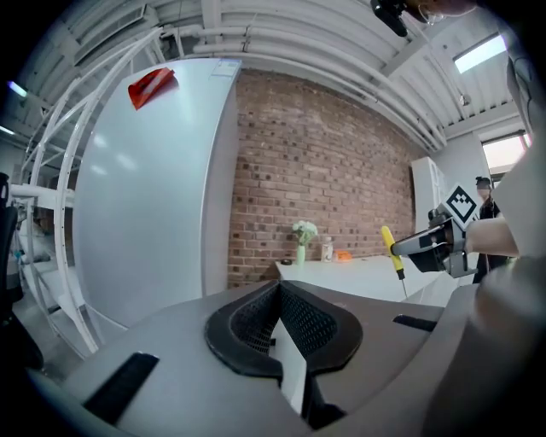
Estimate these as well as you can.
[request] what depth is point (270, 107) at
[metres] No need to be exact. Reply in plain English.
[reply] Point (270, 107) sits about 0.89 metres away.
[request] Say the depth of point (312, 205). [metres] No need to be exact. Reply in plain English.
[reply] 0.94 metres, roughly.
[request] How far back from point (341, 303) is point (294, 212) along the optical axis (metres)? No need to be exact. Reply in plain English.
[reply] That's about 0.85 metres.
